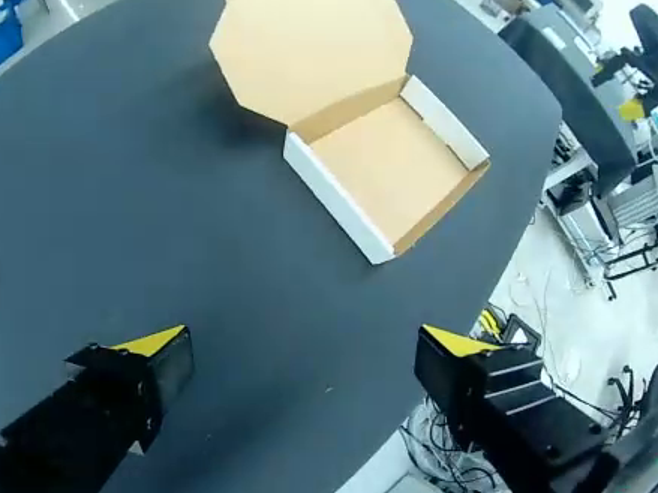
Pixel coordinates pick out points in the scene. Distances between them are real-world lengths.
What distance is there between point column 330, row 399 and point column 504, row 285?
Answer:
130.3 centimetres
Need depth of point column 483, row 382 from the camera.
Answer:
6.9 centimetres
Check which of point column 481, row 330 and point column 330, row 399 is farther from the camera.
Answer:
point column 481, row 330
What's the extra depth of point column 556, row 120 beyond point column 200, row 325?
Answer:
28.4 centimetres
How far are point column 528, row 267 and point column 481, row 330 from each other?
Answer:
52.5 centimetres
